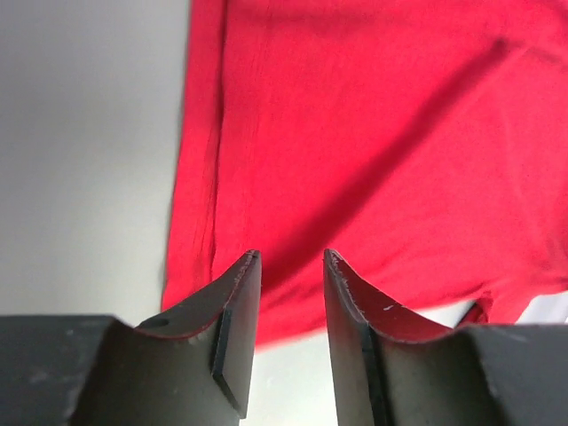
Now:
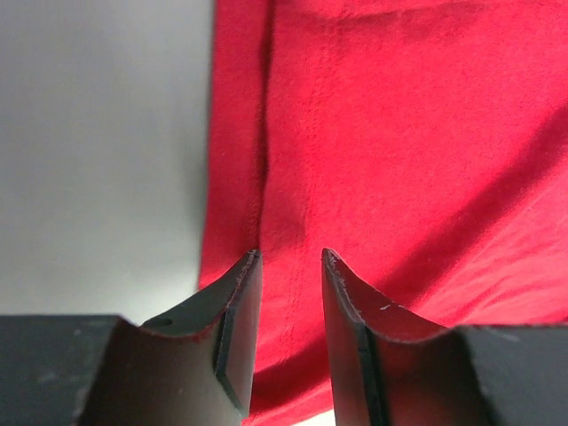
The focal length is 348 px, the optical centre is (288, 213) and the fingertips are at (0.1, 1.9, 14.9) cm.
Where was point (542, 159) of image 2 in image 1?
[425, 127]
